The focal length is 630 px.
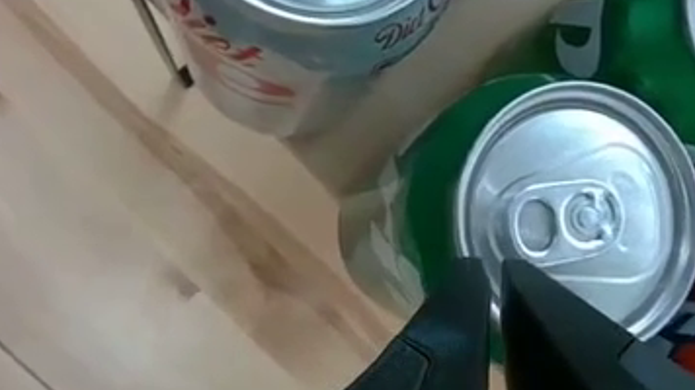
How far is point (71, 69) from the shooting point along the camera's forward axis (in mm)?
367

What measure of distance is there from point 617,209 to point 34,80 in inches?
13.14

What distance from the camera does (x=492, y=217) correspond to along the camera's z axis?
0.384 ft

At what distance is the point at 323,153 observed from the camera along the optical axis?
0.779ft

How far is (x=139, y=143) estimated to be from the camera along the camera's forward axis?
370 millimetres

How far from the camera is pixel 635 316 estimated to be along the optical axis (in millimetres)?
119

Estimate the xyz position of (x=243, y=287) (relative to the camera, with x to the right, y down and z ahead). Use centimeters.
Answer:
(-5.7, 5.2, 37.3)

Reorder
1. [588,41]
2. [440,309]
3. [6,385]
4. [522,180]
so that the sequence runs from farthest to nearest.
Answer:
[6,385] > [588,41] > [522,180] > [440,309]

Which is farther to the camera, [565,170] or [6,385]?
[6,385]

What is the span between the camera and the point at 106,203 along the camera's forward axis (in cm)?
36.6

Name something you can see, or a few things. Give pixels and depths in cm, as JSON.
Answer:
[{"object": "green can", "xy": [578, 219], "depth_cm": 11.8}]

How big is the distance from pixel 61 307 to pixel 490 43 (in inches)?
10.33

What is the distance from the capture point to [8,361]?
0.35 metres

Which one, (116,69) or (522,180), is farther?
(116,69)

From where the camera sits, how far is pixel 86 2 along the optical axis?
37.0 centimetres

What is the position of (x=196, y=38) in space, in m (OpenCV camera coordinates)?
(-0.030, -0.032, 0.134)

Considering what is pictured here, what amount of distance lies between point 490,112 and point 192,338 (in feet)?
0.93

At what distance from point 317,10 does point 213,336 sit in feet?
0.94
